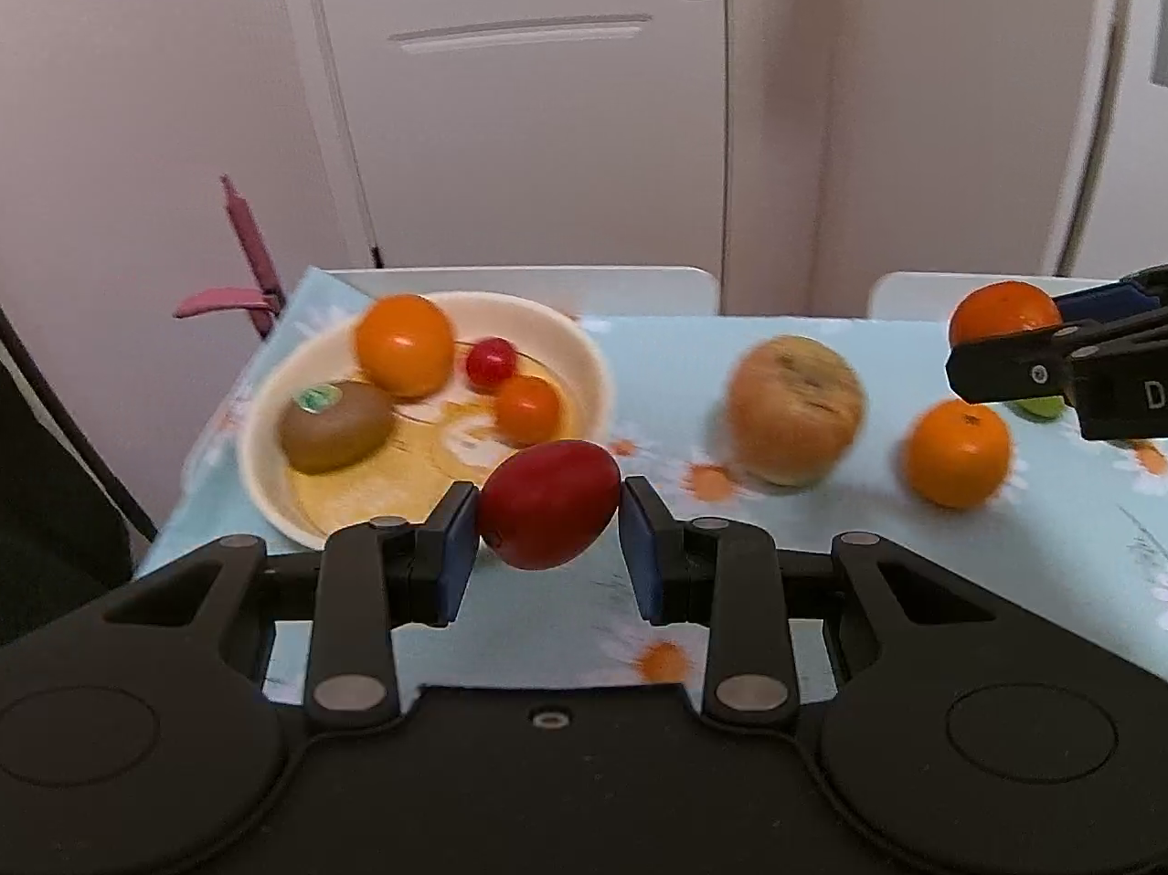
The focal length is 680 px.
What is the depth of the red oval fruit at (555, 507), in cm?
14.5
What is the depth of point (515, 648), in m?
0.270
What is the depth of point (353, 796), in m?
0.047
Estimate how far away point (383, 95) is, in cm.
126.1
